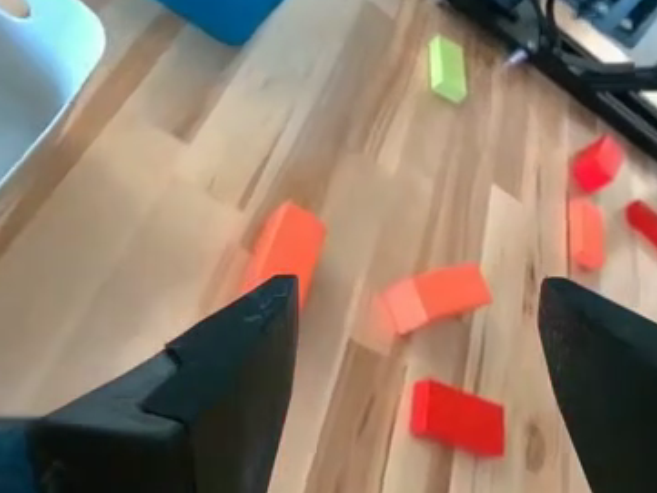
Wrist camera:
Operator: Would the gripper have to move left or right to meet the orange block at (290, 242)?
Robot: Left.
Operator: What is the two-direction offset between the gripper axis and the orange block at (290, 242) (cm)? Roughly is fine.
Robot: Left by 6 centimeters, down by 8 centimeters.
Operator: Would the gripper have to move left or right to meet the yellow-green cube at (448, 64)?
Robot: Right.
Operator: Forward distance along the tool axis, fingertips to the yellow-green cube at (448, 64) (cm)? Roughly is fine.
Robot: 44 centimeters.
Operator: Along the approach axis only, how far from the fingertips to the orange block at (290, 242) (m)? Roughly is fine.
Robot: 0.20 meters.
